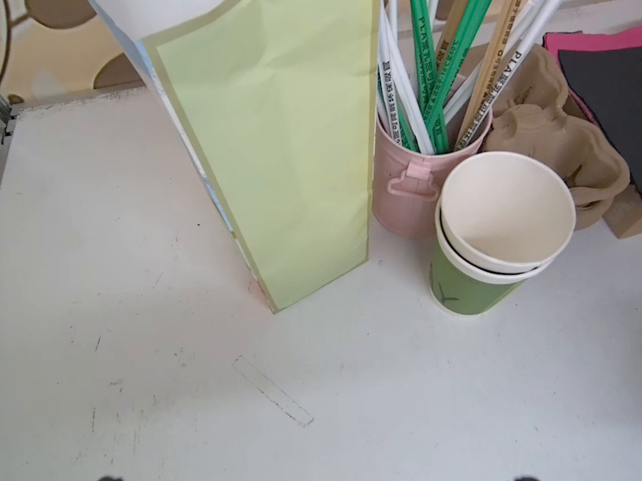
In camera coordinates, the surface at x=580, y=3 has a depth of 59.1 cm.
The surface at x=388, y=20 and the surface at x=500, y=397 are 29.9 cm apart.
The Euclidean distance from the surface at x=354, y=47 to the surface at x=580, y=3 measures 57.0 cm.
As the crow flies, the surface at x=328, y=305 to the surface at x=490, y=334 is 15.3 cm.
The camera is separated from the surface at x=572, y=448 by 30.2 cm.
